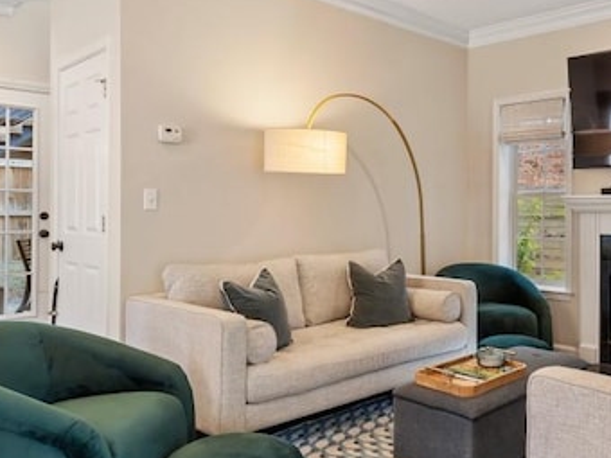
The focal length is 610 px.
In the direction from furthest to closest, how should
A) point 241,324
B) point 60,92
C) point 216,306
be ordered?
point 60,92, point 216,306, point 241,324

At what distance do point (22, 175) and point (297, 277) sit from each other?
9.02ft

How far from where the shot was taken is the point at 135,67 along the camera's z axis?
3536 millimetres

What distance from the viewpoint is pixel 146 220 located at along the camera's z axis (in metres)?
3.59

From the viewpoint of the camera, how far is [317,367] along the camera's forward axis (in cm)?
308

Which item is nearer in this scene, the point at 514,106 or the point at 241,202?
the point at 241,202

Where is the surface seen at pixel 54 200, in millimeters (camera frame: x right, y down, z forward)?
(-1601, -188, 4264)

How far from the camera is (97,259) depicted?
12.3 ft

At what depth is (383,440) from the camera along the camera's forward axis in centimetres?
303

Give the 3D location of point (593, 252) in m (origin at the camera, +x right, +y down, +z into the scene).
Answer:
(2.17, 0.18, 4.28)

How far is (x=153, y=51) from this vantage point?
11.8 ft

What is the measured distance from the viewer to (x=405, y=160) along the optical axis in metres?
4.91

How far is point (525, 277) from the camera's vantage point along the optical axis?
15.5 ft

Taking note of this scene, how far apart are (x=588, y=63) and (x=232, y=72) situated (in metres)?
2.62

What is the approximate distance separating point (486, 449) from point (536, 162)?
10.3 feet

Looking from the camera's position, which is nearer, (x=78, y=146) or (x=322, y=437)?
(x=322, y=437)

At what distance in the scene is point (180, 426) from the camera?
250 centimetres

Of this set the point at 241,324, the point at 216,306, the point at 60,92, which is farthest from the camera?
the point at 60,92

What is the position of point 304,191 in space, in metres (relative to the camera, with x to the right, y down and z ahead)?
(0.01, -0.26, 4.29)

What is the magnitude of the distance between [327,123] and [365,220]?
0.80m

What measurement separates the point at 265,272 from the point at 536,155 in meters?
2.67

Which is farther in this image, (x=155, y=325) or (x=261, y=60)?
(x=261, y=60)

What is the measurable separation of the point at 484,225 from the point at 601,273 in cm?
118
